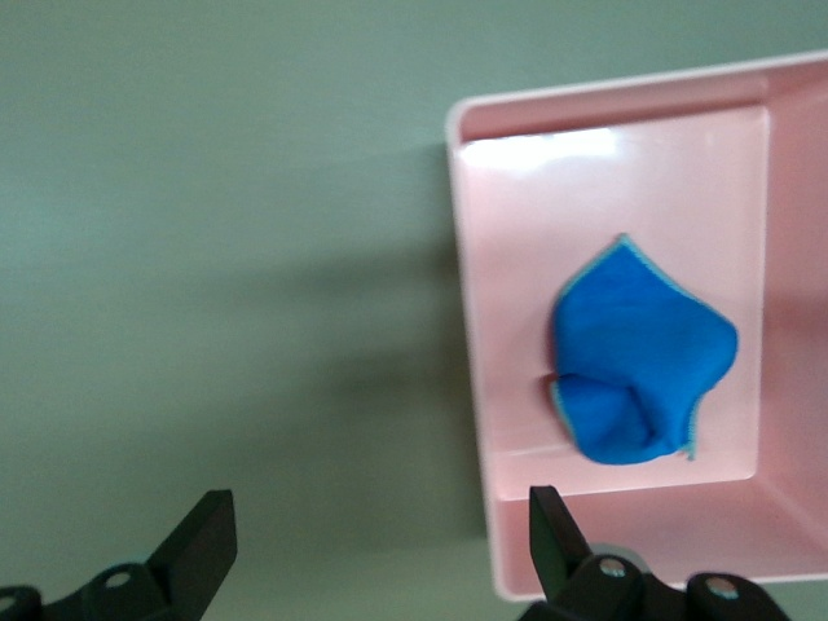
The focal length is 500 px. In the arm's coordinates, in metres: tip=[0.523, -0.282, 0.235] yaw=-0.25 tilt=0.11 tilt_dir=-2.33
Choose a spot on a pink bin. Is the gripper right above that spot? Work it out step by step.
Pink bin: at (703, 162)
Spot straight below the gripper: (416, 322)
Gap right in the image ≈ 0.212 m
Gap up in the image ≈ 0.120 m
Image right, in the arm's axes = (cos(yaw), sin(yaw)) = (cos(-0.25), sin(-0.25)) = (0.969, -0.247)
Image up, in the arm's axes = (-sin(yaw), cos(yaw)) = (0.247, 0.969)
Move = gap right · image right + gap up · image up = 0.212 · (0.969, -0.247) + 0.120 · (0.247, 0.969) = (0.235, 0.064) m
New position = tip + move = (0.523, -0.282) + (0.235, 0.064) = (0.758, -0.218) m
Length of the move = √(0.235² + 0.064²) = 0.244 m
Lined up (within 0.02 m)? 0.244 ≥ 0.02, so no
